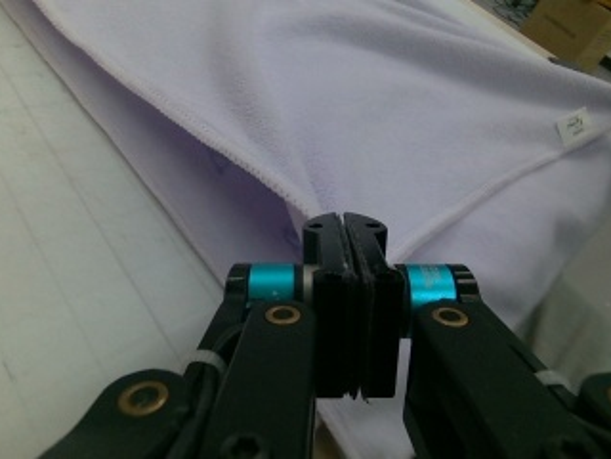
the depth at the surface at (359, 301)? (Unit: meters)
0.082 m

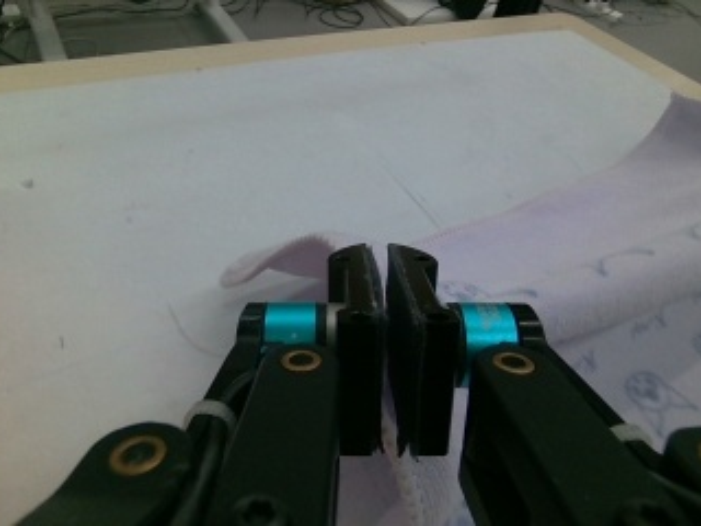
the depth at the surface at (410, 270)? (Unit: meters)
0.096 m

